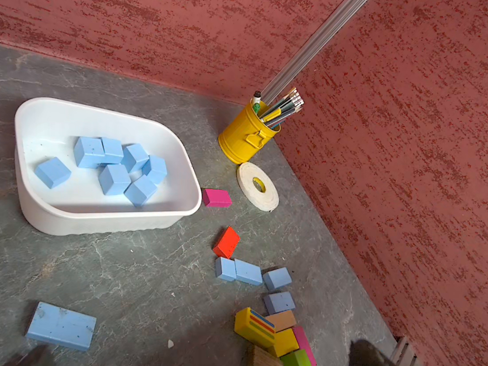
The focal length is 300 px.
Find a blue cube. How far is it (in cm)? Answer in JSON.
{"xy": [88, 150], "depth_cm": 41.3}
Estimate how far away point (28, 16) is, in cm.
46.8
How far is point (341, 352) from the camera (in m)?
0.573
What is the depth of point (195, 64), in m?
0.716
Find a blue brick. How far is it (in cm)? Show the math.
Pixel: (115, 181)
Endpoints: (109, 164), (120, 194)
Size in the image = sqrt((120 - 109)^2 + (194 - 164)^2) = 32 px
Actual size: about 4.3 cm
Distance from the camera = focal length * actual size / size in the image = 300 * 4.3 / 32 = 40.3 cm
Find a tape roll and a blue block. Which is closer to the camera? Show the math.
Tape roll: pixel (263, 198), depth: about 68.4 cm
Blue block: pixel (65, 327), depth: about 29.9 cm
Depths: 29.9 < 68.4
Answer: blue block
